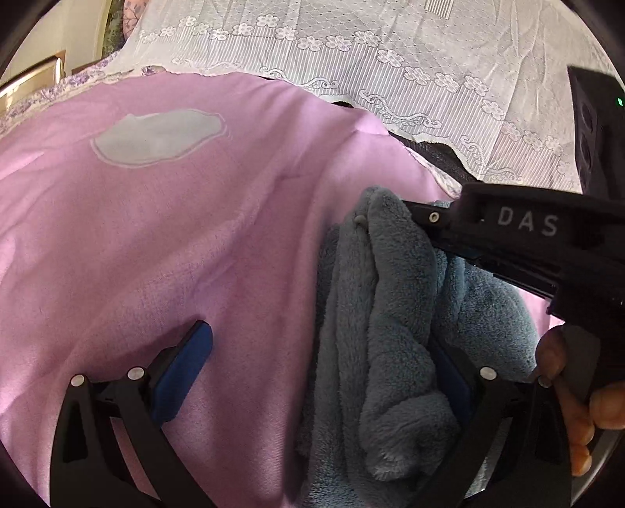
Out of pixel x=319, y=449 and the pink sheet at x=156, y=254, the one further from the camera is the pink sheet at x=156, y=254.
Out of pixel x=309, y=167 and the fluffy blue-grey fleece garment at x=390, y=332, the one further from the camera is pixel x=309, y=167.
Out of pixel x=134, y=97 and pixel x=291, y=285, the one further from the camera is pixel x=134, y=97.
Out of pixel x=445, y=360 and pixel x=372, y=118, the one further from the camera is pixel x=372, y=118.
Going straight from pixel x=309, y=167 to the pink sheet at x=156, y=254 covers 0.152 metres.
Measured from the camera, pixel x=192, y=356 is 0.085 metres away.
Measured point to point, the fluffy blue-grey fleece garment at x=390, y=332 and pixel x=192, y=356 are 0.081 metres apart.
